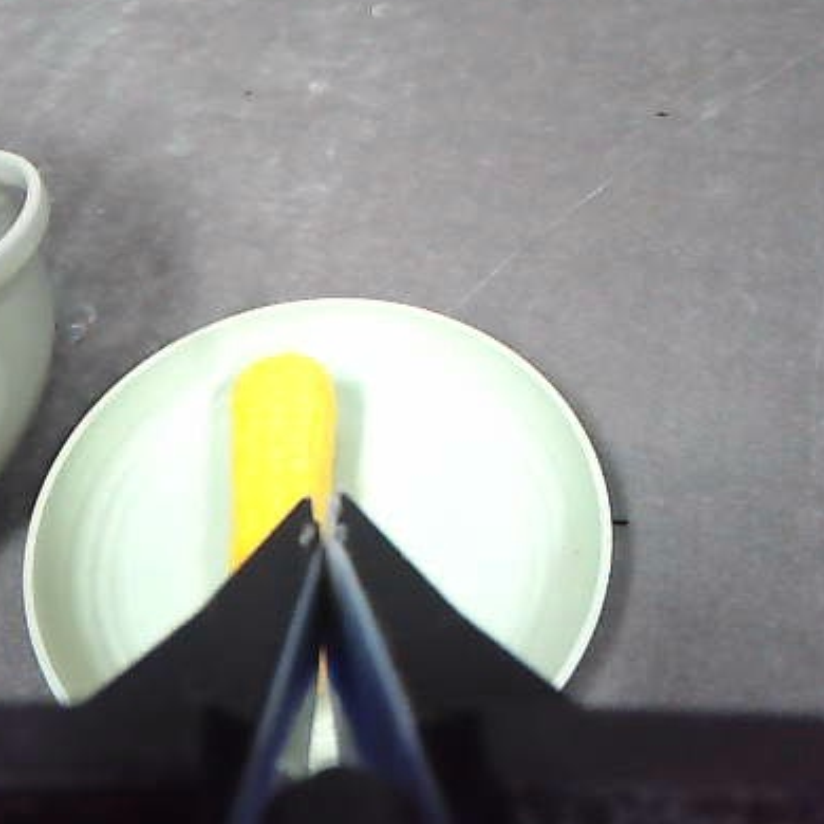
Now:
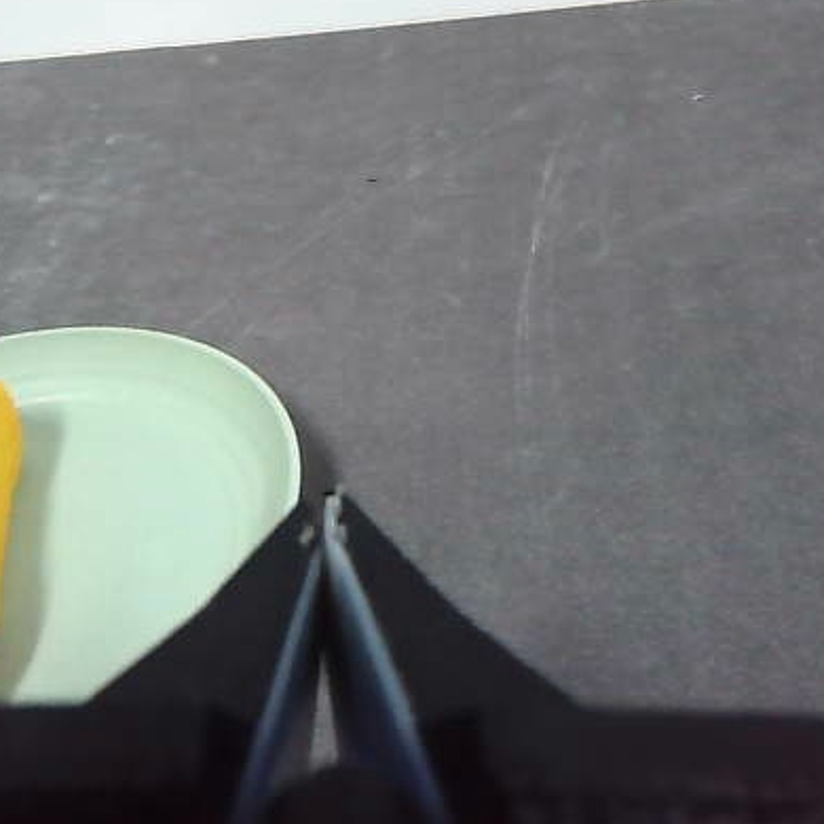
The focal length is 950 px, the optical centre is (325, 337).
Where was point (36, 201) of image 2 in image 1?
[309, 91]
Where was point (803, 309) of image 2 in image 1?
out of view
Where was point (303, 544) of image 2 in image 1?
on the gripper
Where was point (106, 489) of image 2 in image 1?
[412, 478]
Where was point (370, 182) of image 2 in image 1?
[661, 119]
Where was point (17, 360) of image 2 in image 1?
[326, 324]
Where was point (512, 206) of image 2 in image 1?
[818, 179]
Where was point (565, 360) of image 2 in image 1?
out of view
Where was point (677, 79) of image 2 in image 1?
out of view
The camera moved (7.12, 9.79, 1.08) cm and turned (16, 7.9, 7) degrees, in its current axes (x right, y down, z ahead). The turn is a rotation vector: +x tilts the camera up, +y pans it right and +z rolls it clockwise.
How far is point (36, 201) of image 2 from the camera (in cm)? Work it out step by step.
Same point in image 1: (309, 91)
Lens distortion: small
Corrected for the turn = (309, 91) rotated by (-16, -7.9, -7) degrees = (165, 372)
Parallax in y = 372 - 201 = 171 px
Pixels from centre = 372 - 337 = 35 px
Depth = (focal length * move down - pixels from centre * move ahead) / parallax = (950 * 9.79 - 35 * 1.08) / 171 = (9300.5 - 37.8) / 171 = 9262.7 / 171 = 54.2 cm
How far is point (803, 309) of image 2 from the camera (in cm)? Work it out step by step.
Same point in image 1: out of view, so can't triangulate
Depth: about 36.9 cm
